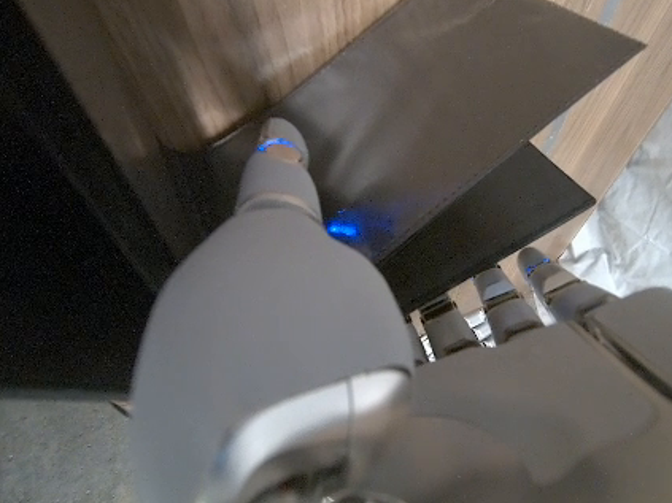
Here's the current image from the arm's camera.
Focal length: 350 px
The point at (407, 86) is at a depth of 0.152 metres.
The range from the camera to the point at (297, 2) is 0.169 metres.
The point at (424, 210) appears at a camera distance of 0.119 metres.
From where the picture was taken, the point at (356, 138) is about 0.153 metres away.
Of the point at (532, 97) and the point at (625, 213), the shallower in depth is the point at (532, 97).
